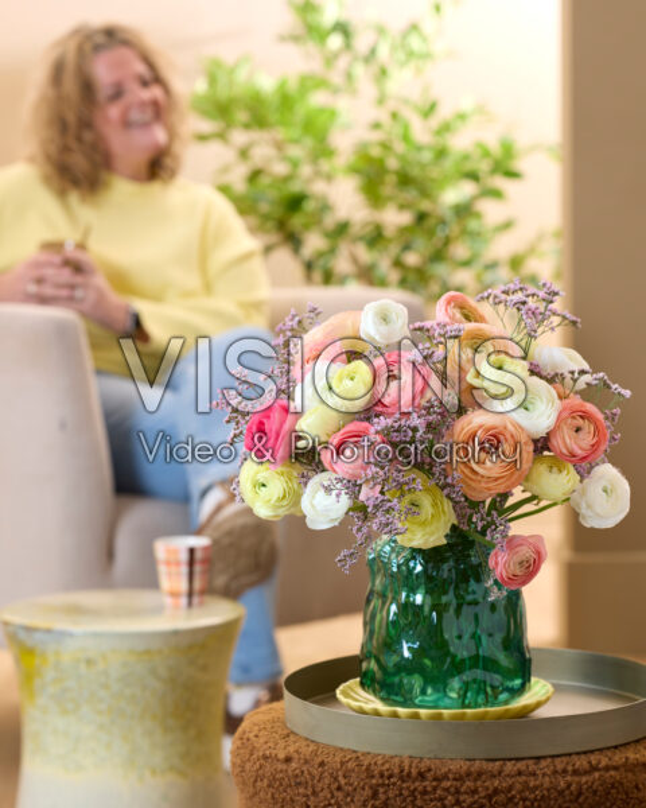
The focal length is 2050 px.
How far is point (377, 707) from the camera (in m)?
1.865
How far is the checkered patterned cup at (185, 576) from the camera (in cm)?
263.0
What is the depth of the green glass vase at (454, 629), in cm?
186.0
